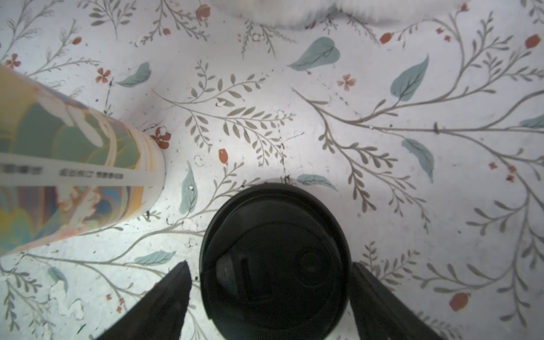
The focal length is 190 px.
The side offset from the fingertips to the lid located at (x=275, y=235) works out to 0.2 cm right.
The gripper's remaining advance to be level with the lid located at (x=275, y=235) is 1.2 cm.
